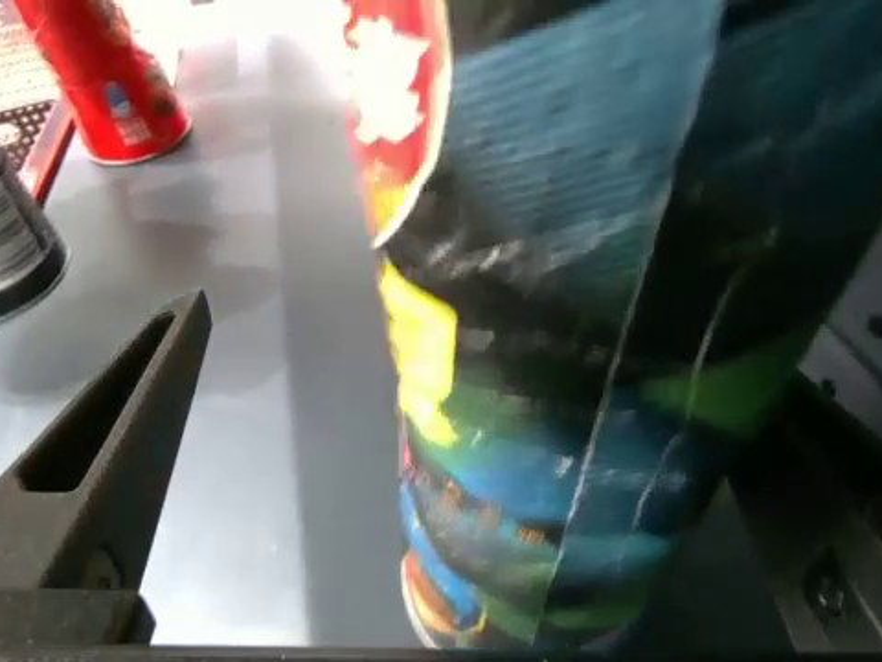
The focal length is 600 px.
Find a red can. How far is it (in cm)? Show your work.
Location: (111, 74)
Opposite edges: (61, 91), (145, 49)
Span in pixels = √((145 - 61)² + (91 - 49)²) = 94 px
True span ≈ 5.1 cm
Depth = focal length · true span / span in pixels = 600 · 5.1 / 94 = 32.6 cm
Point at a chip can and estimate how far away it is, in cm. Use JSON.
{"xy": [570, 423], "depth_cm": 7.3}
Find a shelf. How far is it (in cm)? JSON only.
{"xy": [258, 368], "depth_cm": 25.5}
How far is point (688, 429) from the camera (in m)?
0.074
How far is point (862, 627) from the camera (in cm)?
7.2
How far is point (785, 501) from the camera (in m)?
0.087
